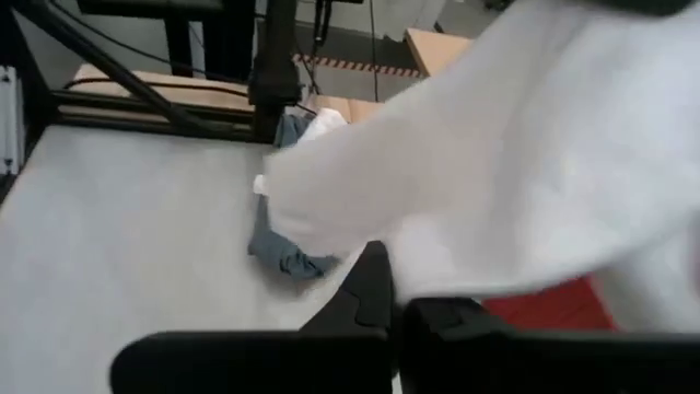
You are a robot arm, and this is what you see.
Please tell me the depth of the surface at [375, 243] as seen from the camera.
4.0 inches.
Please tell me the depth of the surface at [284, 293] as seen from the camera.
19.8 inches.
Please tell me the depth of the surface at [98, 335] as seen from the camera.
16.2 inches.
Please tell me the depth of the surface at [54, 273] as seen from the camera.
17.5 inches.
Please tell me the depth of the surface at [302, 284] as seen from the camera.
20.5 inches.
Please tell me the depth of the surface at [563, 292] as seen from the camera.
15.5 inches.
